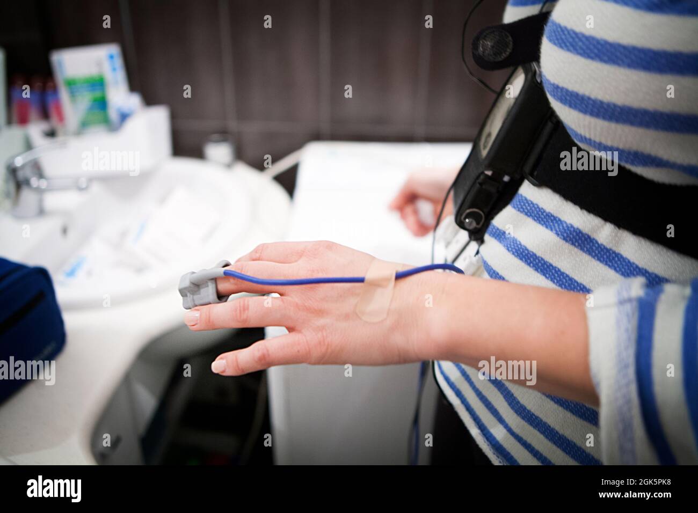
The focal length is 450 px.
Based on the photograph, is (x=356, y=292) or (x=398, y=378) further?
(x=398, y=378)

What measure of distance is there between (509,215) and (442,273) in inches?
4.3

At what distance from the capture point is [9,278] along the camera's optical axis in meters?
0.49

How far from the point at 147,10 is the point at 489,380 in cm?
110

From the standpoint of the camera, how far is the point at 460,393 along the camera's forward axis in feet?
1.57

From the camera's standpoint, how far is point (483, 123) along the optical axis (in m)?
0.51

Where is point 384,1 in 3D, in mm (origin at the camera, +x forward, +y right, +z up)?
(1009, 79, 572)

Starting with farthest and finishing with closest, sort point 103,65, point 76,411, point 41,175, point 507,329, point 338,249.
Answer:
point 103,65 → point 41,175 → point 76,411 → point 338,249 → point 507,329

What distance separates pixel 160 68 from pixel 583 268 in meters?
1.10

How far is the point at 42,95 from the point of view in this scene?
1017 mm

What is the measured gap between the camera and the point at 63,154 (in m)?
0.92

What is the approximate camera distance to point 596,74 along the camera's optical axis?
0.31 meters

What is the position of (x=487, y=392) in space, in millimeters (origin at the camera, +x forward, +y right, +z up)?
(447, 137, -135)

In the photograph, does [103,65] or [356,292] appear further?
[103,65]

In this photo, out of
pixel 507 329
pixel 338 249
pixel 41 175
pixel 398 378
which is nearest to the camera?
pixel 507 329

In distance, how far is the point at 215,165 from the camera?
1095mm

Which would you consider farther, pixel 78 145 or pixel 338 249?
pixel 78 145

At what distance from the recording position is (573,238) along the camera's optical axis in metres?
0.37

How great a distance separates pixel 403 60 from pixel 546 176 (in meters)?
0.79

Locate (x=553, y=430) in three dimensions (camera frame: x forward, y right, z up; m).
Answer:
(0.40, 0.18, -0.16)

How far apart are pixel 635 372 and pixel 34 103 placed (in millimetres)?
1204

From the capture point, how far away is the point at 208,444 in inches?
40.6

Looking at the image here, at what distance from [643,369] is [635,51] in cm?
20
